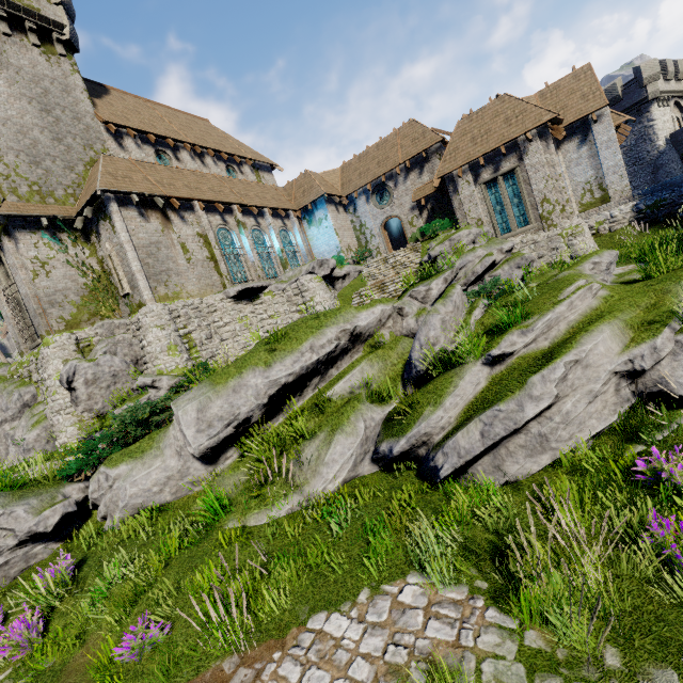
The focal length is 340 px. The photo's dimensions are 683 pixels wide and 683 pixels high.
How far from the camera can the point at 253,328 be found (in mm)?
20000

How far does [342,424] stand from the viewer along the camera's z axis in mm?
7867

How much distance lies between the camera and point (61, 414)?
14.8 m

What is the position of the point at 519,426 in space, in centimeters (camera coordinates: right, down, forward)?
(286, 136, 549)

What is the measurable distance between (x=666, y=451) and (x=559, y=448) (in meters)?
1.38

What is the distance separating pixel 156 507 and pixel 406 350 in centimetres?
767

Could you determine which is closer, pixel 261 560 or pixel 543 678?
pixel 543 678

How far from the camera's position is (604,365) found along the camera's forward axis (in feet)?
18.7

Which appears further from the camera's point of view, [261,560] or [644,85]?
[644,85]

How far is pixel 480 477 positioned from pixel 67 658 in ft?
23.8

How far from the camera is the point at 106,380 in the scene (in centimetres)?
1523

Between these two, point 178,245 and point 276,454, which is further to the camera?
point 178,245

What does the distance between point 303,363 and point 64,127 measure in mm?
21091

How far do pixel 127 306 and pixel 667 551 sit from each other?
21.1m

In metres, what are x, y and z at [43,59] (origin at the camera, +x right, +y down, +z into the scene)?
(-16.24, -15.37, 18.59)

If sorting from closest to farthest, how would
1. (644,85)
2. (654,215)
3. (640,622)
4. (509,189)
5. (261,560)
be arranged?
(640,622) < (261,560) < (654,215) < (509,189) < (644,85)

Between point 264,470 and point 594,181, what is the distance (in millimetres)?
25203

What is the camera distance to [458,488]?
5758 millimetres

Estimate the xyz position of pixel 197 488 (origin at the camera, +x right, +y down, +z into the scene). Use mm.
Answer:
(-3678, 3760, 8750)

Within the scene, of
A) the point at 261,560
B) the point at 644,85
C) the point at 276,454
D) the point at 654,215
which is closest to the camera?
the point at 261,560

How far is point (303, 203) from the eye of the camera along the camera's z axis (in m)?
27.9

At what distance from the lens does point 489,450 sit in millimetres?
5945

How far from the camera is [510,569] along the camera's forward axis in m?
4.25
